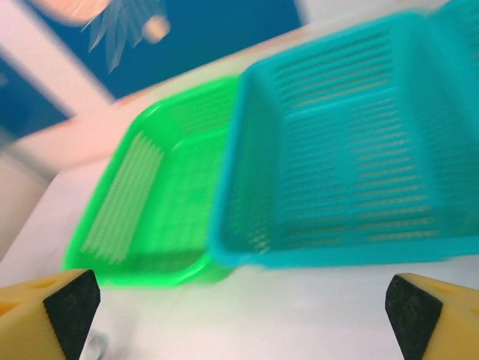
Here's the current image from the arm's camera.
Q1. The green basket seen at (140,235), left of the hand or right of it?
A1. The lateral correction needed for the green basket seen at (140,235) is to the left.

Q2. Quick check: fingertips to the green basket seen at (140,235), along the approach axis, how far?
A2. Looking down the gripper's axis, the fingertips are behind the green basket seen at (140,235) by 0.337 m.

